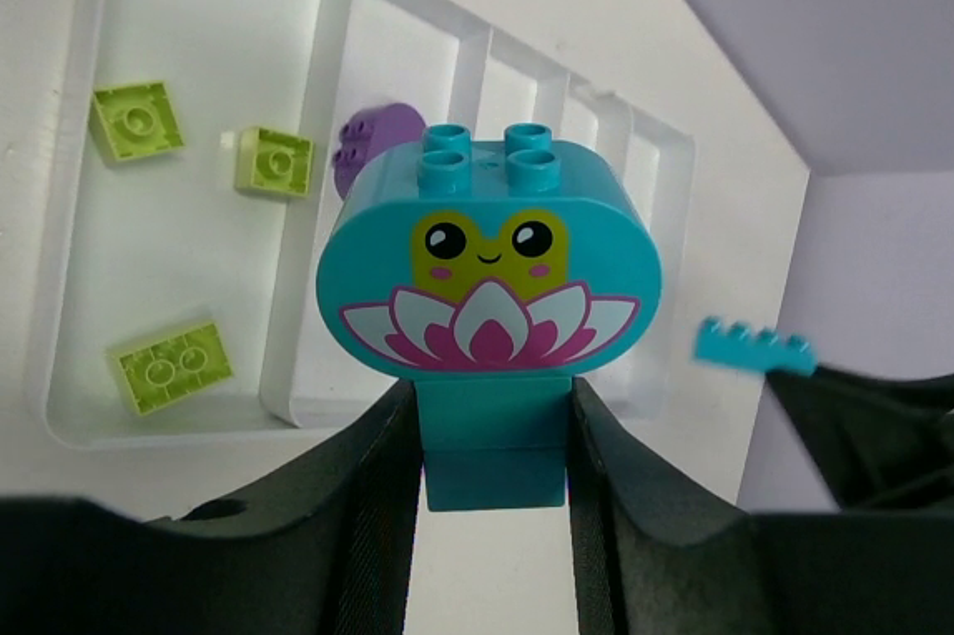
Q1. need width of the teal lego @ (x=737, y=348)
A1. around 0.025 m

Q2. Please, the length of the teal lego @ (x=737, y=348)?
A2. around 0.066 m

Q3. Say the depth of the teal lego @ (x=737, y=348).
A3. around 0.360 m

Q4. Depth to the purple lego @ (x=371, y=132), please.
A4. around 0.367 m

